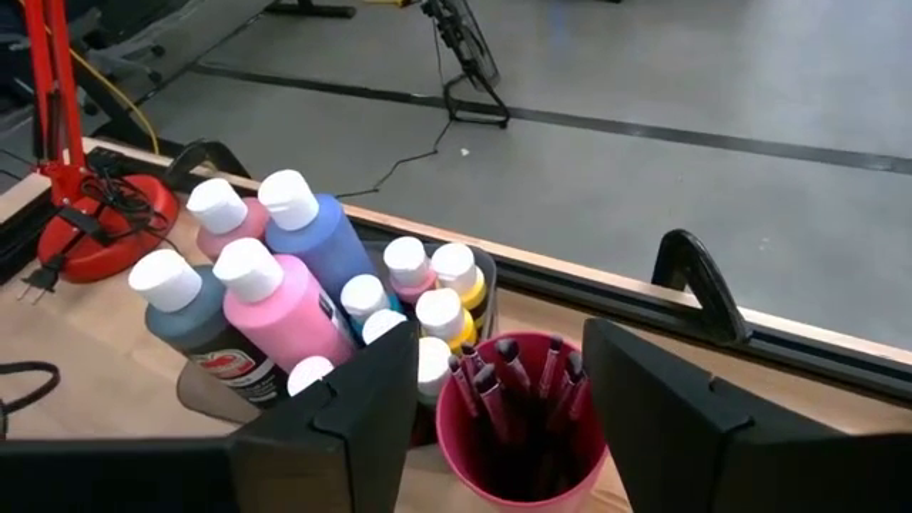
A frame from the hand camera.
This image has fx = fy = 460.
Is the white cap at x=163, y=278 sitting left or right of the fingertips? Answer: left
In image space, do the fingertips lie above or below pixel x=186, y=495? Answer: above
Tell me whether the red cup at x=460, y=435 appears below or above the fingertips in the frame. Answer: below
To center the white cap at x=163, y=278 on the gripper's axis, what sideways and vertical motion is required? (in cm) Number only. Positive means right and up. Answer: (-17.0, -4.0)
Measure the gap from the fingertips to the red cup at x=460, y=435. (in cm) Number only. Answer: 13.4
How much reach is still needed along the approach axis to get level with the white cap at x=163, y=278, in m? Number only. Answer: 0.124
